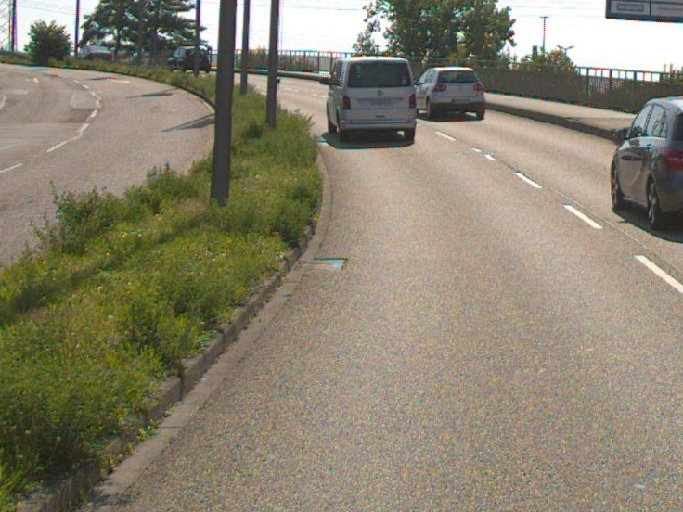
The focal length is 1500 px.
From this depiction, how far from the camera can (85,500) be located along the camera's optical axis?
620 cm

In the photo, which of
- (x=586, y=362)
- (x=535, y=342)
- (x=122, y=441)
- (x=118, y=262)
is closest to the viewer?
(x=122, y=441)

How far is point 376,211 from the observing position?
68.8 ft

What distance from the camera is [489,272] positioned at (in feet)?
46.2

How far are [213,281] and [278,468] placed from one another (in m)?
4.05

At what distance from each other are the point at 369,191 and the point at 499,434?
1704 cm

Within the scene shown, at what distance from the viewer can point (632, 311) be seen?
11598mm

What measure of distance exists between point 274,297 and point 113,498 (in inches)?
237

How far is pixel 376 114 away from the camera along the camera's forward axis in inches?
1380

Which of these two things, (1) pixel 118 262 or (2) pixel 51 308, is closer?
(2) pixel 51 308

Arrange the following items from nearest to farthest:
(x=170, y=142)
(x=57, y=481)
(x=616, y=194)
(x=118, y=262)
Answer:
(x=57, y=481)
(x=118, y=262)
(x=616, y=194)
(x=170, y=142)

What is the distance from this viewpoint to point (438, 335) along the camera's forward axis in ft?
33.6

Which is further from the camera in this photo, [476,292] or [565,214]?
[565,214]

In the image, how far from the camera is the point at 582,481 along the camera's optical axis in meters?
6.40

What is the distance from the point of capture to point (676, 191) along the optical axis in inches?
667

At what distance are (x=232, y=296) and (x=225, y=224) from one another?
460cm

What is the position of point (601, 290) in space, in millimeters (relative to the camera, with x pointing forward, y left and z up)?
(12721, -2221, -293)

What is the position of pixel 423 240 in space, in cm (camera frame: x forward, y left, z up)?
(1711, -93, 16)

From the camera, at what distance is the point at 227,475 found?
664cm

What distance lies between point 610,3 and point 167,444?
107 ft

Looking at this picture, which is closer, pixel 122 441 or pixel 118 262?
pixel 122 441

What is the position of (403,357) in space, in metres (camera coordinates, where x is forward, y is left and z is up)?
(9.72, -0.40, -0.62)

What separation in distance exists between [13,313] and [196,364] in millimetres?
1260
